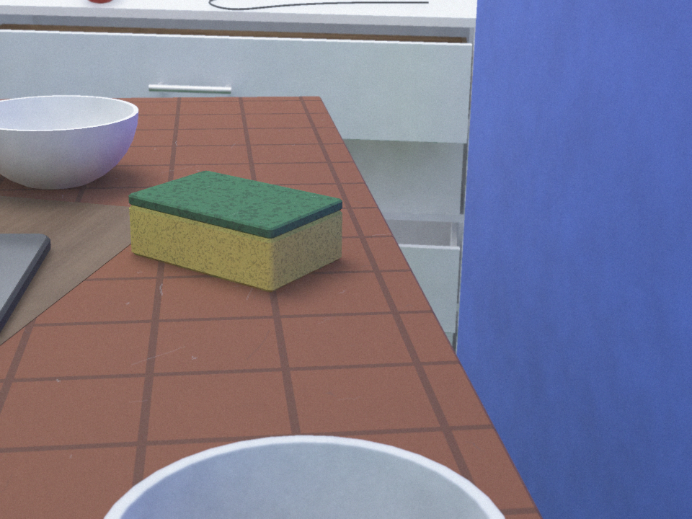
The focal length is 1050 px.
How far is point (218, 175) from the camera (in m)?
0.633
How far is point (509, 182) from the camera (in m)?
0.956
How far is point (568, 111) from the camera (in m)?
0.793
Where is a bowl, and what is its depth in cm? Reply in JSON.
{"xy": [63, 147], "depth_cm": 68.7}
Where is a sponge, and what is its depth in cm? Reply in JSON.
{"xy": [236, 228], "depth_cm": 55.1}
